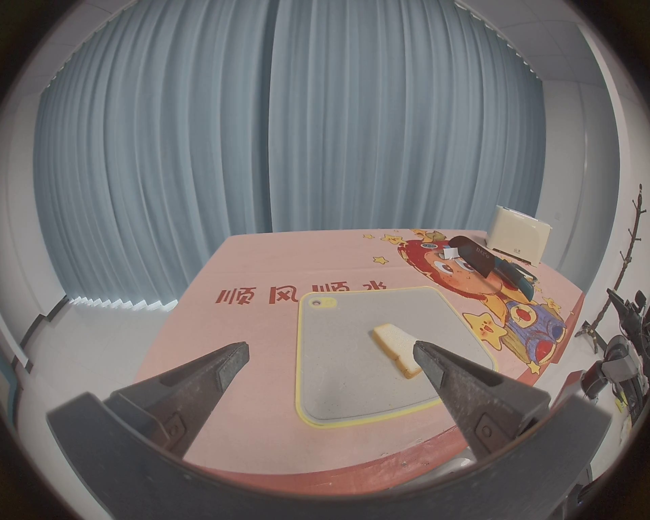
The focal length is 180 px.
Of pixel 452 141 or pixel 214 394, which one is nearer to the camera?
pixel 214 394

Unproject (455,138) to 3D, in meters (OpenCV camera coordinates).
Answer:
(0.954, -0.896, 0.950)

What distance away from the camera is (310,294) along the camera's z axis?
0.295 m

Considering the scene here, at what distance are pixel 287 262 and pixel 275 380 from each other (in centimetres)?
26.7

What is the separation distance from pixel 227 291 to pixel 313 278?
0.543 ft

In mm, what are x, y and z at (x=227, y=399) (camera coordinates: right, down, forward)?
(-101, 145, 139)

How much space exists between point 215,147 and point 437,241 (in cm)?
115.1

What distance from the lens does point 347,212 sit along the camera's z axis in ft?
3.595

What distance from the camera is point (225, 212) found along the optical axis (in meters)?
0.936

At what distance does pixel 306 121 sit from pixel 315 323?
1013 mm

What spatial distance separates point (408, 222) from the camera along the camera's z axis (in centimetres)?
121.6

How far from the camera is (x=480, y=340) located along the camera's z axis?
196 mm

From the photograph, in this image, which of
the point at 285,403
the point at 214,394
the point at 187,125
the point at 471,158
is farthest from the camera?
the point at 471,158

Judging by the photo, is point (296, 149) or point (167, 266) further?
point (167, 266)

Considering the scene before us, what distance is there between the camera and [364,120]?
2.777 feet

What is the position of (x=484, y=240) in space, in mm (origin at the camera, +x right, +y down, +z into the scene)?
(670, -83, 586)

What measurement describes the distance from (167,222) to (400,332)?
54.59 inches

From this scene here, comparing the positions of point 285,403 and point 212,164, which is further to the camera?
point 212,164

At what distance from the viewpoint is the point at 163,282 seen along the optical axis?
1093mm

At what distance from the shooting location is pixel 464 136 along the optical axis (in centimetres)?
94.3

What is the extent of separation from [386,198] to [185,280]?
5.191ft

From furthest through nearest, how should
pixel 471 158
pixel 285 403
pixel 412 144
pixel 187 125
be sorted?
pixel 471 158 > pixel 412 144 > pixel 187 125 > pixel 285 403

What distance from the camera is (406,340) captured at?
19.8cm
